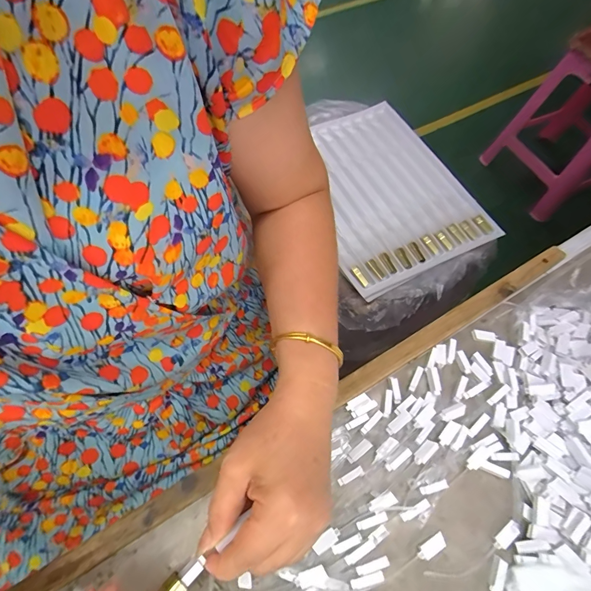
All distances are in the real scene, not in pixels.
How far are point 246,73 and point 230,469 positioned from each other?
0.231 m

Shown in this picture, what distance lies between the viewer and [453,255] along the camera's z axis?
2.136 ft

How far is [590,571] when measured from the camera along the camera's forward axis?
0.264 m

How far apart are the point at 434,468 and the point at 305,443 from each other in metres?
0.161

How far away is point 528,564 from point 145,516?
301 millimetres

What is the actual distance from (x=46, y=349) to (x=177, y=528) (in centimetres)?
18.7

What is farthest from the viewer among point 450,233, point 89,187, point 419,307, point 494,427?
point 450,233

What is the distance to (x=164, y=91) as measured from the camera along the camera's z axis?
16.8 centimetres

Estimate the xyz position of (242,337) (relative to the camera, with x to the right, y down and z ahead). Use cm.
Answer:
(-5.9, 4.6, 39.4)

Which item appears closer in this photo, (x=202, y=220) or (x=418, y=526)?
(x=202, y=220)

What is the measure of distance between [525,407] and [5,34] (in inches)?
17.17

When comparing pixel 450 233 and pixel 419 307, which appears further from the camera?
pixel 450 233

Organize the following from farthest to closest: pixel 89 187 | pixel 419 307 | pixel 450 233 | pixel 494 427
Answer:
pixel 450 233 → pixel 419 307 → pixel 494 427 → pixel 89 187

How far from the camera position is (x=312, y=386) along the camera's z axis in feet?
0.806

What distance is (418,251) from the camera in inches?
25.54

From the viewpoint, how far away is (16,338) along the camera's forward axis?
0.201 metres

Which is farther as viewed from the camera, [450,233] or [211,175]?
[450,233]

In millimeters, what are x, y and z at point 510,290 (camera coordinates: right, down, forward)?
(229, -5, 382)

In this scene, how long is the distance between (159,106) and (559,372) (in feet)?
1.305

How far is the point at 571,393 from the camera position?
13.17 inches

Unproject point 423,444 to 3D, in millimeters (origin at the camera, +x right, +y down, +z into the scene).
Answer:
(116, 135, 325)

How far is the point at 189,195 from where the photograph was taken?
0.667 feet

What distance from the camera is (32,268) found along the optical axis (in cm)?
17.3
